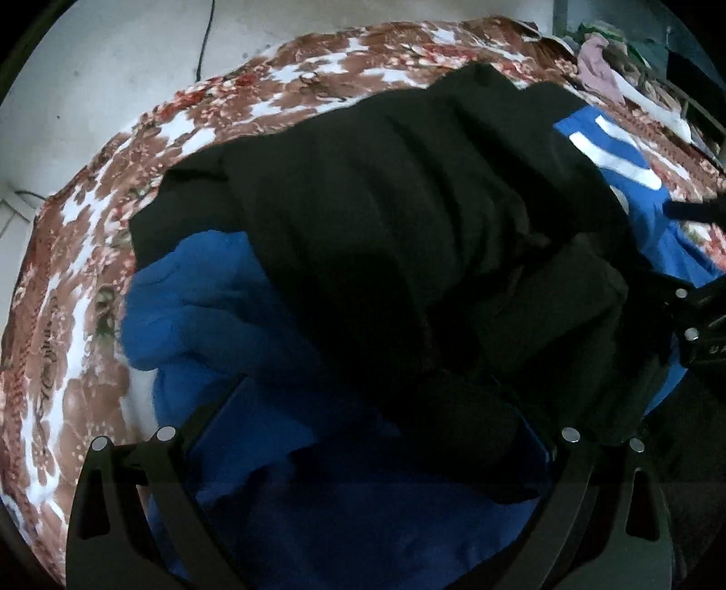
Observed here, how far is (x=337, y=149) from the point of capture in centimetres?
15.1

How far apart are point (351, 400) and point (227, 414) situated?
0.051m

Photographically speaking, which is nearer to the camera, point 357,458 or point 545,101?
point 357,458

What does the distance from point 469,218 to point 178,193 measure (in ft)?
0.773

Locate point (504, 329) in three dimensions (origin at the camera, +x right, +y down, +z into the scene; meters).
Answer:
(0.066, 0.014, 0.124)

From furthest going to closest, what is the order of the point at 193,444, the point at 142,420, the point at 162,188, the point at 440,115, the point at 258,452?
1. the point at 162,188
2. the point at 440,115
3. the point at 142,420
4. the point at 258,452
5. the point at 193,444

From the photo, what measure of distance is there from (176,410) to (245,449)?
0.051 metres

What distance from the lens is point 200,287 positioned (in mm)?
124

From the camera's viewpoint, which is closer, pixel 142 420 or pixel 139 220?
pixel 142 420

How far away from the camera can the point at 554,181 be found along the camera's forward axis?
13.7cm

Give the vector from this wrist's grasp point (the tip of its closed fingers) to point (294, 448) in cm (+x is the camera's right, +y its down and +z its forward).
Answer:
(-3.0, 2.6, -2.8)

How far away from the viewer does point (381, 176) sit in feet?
0.462

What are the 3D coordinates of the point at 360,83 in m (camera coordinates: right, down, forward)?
(-0.015, -0.391, 0.391)

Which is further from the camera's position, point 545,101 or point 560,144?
point 545,101

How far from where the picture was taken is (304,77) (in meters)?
0.426

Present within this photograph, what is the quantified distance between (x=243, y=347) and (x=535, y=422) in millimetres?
118

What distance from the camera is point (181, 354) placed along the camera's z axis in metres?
0.112

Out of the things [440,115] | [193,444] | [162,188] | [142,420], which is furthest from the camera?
[162,188]

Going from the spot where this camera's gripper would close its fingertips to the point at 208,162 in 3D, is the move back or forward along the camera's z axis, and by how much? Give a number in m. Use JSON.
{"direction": "forward", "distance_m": 0.061}

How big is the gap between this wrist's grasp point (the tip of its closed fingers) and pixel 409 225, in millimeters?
75

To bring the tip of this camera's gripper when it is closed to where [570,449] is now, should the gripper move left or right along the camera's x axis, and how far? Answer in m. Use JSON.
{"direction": "right", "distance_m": 0.058}

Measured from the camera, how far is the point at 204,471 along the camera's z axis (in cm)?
6.2

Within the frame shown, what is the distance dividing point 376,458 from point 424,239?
10.2cm

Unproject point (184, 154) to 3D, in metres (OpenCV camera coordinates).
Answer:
(-0.282, -0.226, 0.316)

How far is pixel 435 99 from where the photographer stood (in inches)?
6.85

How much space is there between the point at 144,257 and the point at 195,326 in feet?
0.437

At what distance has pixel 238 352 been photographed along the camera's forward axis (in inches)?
4.42
